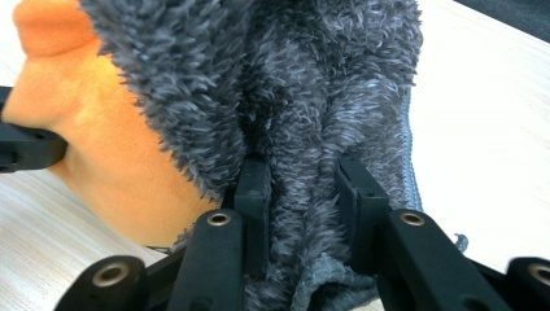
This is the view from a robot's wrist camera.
Depth-wise, the spot at pixel x=61, y=134 or the spot at pixel x=459, y=193: which comes first?
Answer:
The spot at pixel x=61, y=134
Tell me which of the spot at pixel x=162, y=86 and the spot at pixel x=317, y=139 is more distant from the lens.
Answer:
The spot at pixel x=317, y=139
Can you estimate how far the spot at pixel x=40, y=227 is from the spot at pixel x=459, y=193? Roughly is fine.
Answer:
32 centimetres
Which is farther from the spot the photo was taken from, the spot at pixel x=209, y=233 or the spot at pixel x=40, y=227?
Answer:
The spot at pixel x=40, y=227
